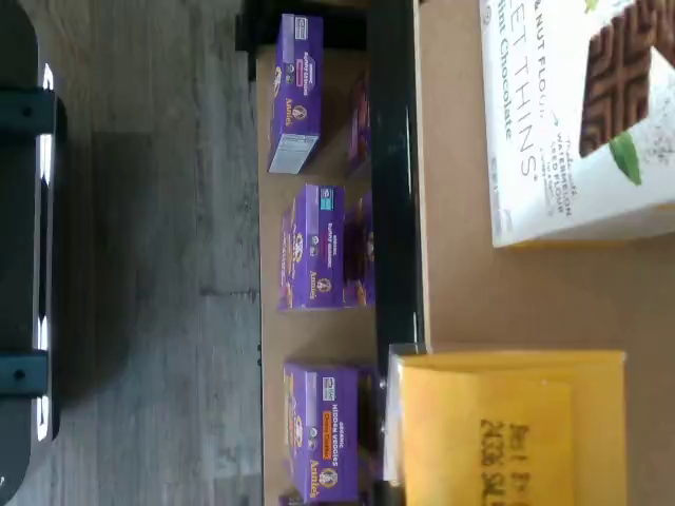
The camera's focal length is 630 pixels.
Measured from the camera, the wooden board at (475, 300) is 25.9 cm away.
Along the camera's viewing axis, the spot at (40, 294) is 61.9 cm out.
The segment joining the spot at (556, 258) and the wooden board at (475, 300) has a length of 4.1 cm.
